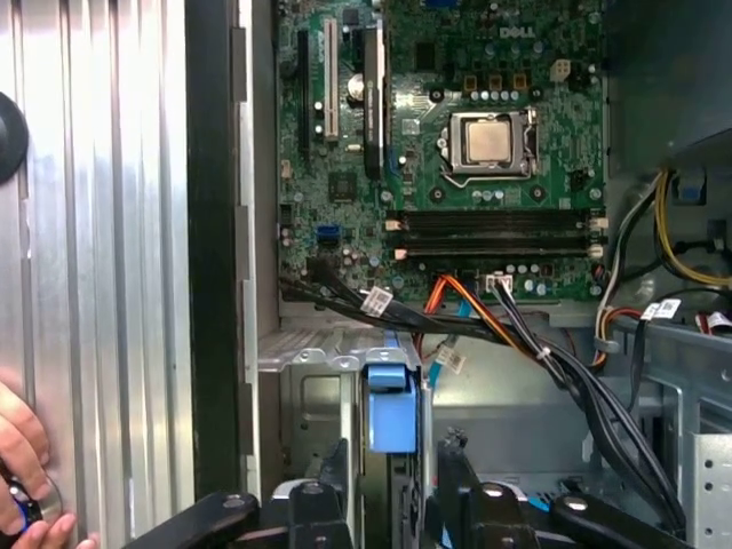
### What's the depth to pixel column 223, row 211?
18.5 cm

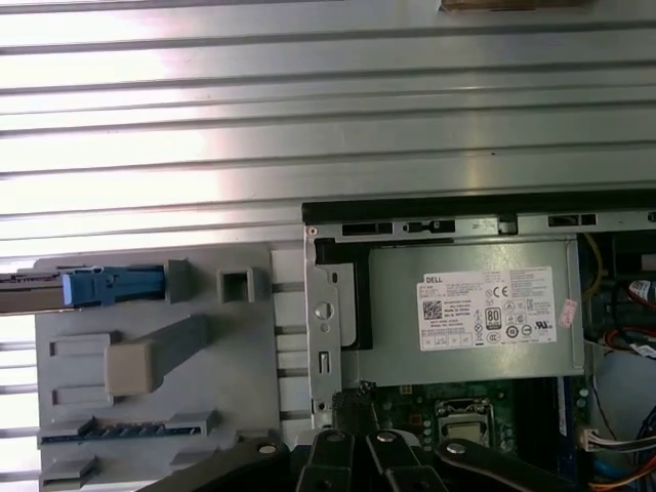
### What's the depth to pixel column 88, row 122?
38.1 cm

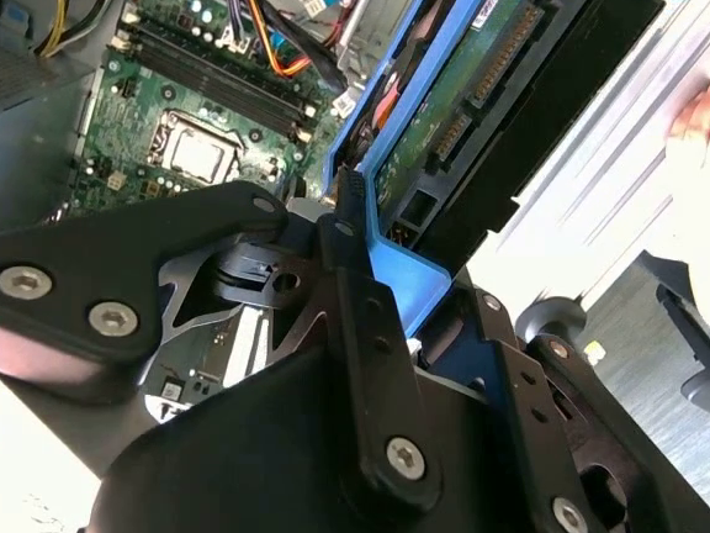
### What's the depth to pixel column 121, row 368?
6.4 cm

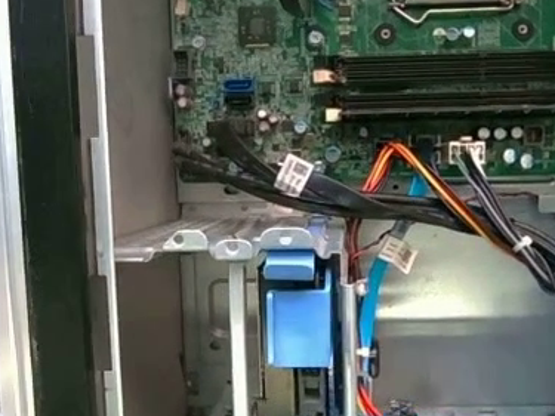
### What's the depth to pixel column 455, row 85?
31.5 cm

